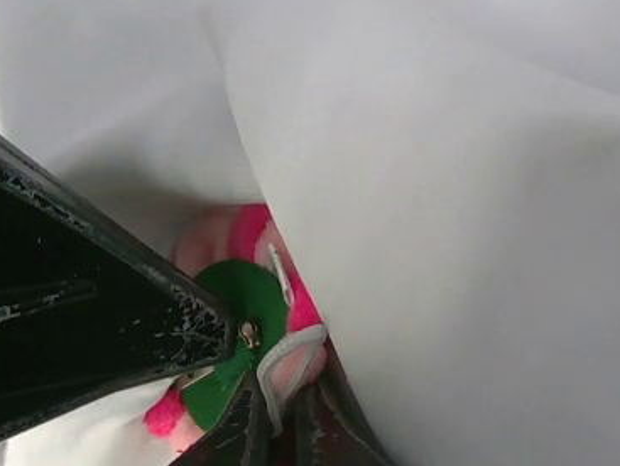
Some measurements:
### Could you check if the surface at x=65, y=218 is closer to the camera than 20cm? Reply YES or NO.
YES

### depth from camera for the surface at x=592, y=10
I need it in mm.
111

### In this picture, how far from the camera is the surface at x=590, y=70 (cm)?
10.6

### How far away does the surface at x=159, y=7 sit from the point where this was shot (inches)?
7.4

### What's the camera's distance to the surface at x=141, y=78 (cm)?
17.4

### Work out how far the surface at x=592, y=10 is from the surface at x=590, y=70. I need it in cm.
1.2

